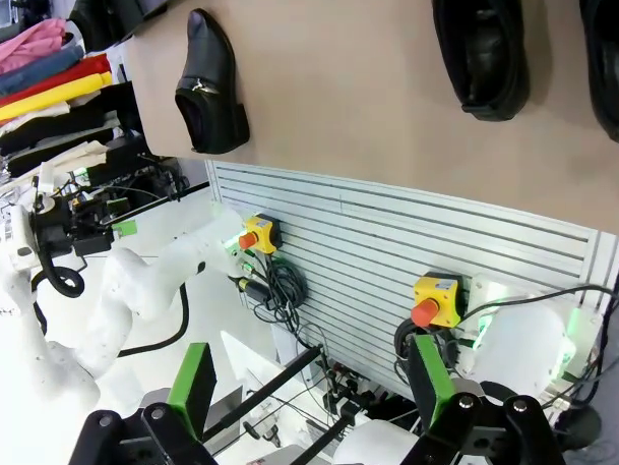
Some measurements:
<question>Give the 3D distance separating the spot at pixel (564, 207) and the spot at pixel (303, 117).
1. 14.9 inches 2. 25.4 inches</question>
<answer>1.</answer>
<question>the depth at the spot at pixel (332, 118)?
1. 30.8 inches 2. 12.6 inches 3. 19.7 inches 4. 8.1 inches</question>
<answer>3.</answer>
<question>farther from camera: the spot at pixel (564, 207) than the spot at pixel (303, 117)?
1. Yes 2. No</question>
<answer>2.</answer>
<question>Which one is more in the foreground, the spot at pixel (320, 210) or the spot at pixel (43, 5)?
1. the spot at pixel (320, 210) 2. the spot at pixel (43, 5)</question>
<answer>1.</answer>
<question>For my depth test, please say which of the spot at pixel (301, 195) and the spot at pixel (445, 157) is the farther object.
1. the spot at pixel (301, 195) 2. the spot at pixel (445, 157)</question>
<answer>1.</answer>
